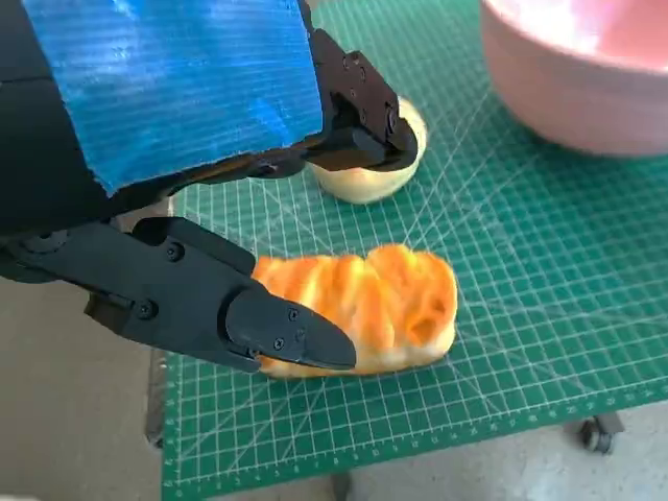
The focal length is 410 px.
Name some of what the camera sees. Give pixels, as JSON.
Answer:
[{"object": "round bun", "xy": [371, 176]}]

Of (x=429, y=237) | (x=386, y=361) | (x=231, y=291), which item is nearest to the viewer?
(x=231, y=291)

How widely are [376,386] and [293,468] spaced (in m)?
0.056

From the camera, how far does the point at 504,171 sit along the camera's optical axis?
281mm

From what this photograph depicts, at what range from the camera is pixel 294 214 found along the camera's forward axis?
0.280m

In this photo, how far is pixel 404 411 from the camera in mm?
204

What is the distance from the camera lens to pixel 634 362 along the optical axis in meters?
0.205

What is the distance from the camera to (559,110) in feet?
0.745

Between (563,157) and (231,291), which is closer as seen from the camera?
(231,291)

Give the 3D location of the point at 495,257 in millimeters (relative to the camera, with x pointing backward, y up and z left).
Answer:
(-246, -3, -98)

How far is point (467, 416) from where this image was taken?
0.200 metres

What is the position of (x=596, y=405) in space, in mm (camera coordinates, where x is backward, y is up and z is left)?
(-196, -74, -128)

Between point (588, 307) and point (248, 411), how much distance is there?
0.192 meters

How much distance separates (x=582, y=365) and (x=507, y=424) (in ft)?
0.167

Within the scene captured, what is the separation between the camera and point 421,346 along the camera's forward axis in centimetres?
17.6

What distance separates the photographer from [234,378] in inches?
8.75

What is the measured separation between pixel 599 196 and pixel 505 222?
0.214 feet
